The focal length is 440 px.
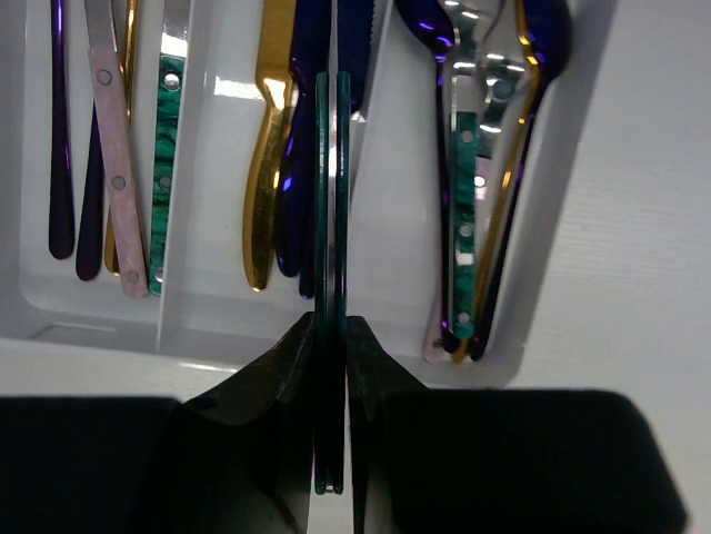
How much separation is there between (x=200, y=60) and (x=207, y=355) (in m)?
0.151

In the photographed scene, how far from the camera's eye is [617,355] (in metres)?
0.275

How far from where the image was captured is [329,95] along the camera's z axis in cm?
12.4

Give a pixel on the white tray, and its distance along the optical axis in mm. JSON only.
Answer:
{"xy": [100, 317], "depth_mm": 227}

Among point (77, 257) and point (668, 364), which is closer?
point (77, 257)

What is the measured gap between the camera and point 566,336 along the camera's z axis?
0.268 meters

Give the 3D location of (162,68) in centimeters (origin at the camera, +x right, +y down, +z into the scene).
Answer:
(-8.5, -9.2, 19.3)

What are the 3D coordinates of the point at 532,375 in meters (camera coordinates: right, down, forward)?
(0.114, 0.064, 0.271)

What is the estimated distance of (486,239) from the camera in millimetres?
238

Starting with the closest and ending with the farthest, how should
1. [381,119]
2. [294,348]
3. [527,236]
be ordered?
[294,348] < [381,119] < [527,236]

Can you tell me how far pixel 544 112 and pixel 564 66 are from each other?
24 mm

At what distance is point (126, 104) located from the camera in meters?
0.196

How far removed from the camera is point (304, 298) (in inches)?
9.37

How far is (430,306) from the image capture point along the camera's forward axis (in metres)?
0.249

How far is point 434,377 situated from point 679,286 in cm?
16.5

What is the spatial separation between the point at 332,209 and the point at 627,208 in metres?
0.215

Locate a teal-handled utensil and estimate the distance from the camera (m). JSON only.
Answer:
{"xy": [330, 200], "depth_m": 0.121}

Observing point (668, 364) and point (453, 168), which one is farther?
point (668, 364)

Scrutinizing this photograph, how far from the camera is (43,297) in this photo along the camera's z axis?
0.221 metres
